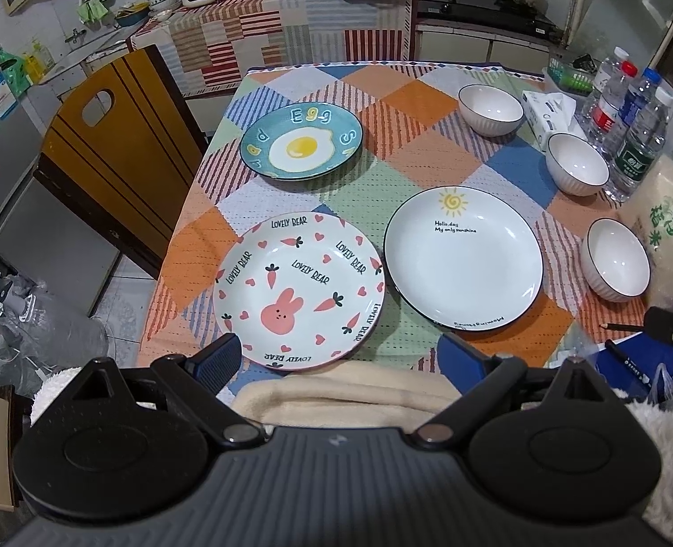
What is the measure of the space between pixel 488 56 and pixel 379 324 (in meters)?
1.46

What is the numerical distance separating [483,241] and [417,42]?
123.3 cm

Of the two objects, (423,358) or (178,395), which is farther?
(423,358)

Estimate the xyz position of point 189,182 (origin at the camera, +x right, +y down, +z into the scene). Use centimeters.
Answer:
(-37.1, -22.8, 75.8)

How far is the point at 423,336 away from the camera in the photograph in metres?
0.36

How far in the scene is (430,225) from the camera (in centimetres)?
41.6

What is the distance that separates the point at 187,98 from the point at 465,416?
183.9cm

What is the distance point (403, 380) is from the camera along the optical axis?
302mm

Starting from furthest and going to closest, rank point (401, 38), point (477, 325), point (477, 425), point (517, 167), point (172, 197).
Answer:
point (401, 38)
point (172, 197)
point (517, 167)
point (477, 325)
point (477, 425)

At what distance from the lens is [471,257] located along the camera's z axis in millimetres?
391

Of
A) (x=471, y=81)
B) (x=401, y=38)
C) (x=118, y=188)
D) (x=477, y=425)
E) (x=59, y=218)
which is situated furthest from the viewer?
(x=59, y=218)

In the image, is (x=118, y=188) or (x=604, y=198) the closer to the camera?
(x=604, y=198)

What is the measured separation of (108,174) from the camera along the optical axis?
51.1 cm

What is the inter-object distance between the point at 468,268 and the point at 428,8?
1.34m

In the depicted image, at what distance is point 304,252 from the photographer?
1.359 ft

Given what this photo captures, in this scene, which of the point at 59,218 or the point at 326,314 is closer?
the point at 326,314

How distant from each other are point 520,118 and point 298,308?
1.500 feet

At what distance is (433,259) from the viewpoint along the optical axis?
0.40 m

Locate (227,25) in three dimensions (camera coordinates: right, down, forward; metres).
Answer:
(-0.481, -1.080, 1.097)

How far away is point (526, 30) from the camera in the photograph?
39.87 inches

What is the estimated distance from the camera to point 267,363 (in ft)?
1.07

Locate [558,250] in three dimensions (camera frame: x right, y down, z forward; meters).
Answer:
(0.310, -0.029, 0.388)

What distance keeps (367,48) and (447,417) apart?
1.53 metres
